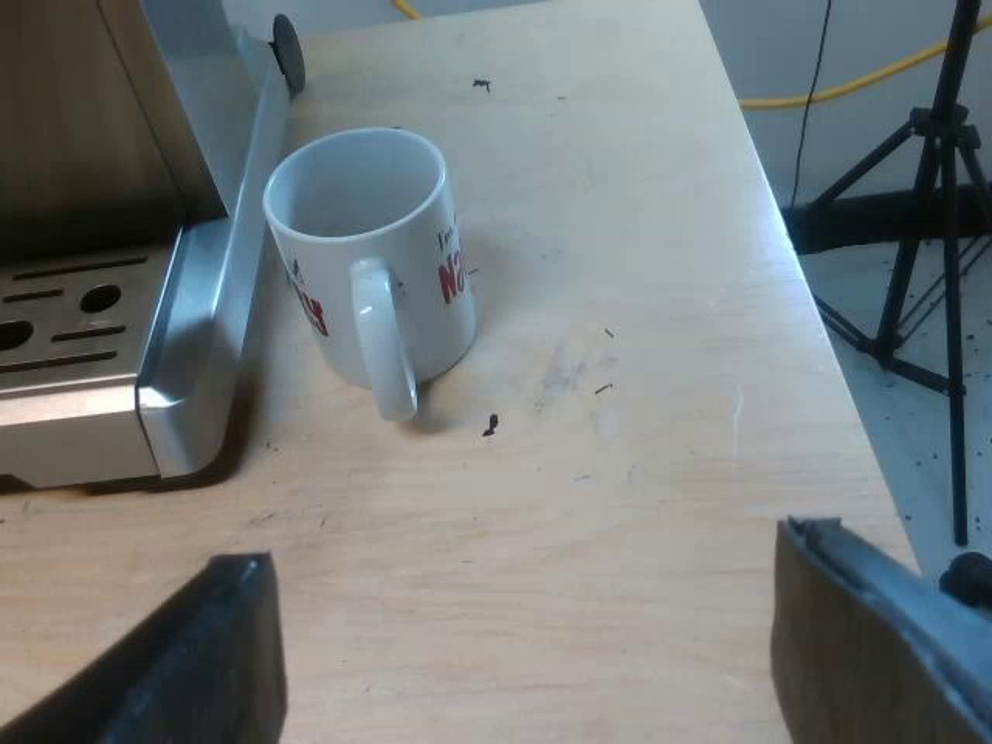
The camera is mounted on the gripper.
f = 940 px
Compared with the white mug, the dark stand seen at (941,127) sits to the right in the photo.
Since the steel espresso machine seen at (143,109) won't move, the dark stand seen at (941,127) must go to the left in the image to meet it.
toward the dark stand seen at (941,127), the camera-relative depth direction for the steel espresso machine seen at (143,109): farther
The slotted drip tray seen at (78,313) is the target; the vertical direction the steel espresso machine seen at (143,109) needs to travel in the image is down.
